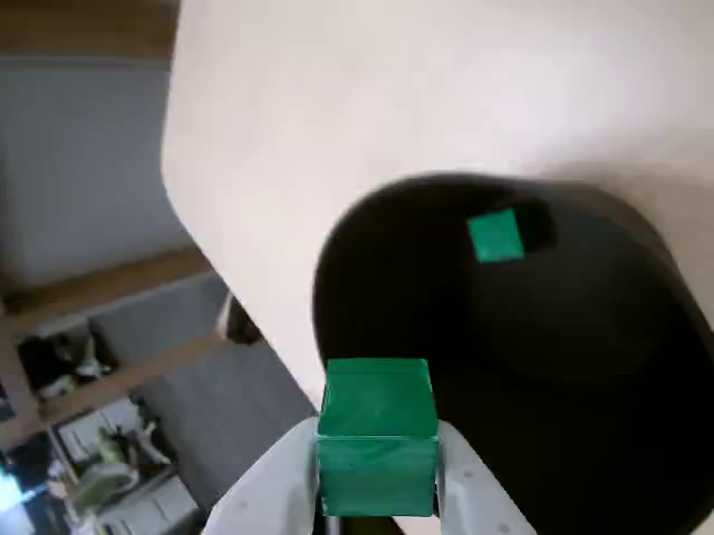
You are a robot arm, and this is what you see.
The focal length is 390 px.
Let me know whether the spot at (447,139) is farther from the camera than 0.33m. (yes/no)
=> No
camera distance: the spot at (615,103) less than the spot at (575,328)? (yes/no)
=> Yes
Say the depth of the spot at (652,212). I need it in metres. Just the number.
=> 0.157
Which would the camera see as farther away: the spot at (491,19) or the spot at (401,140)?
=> spot at (401,140)
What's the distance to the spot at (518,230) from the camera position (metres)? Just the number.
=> 0.183
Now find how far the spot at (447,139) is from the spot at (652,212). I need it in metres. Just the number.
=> 0.096
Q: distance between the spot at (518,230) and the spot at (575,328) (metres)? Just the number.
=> 0.057
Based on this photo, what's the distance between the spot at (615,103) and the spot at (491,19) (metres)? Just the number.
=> 0.067
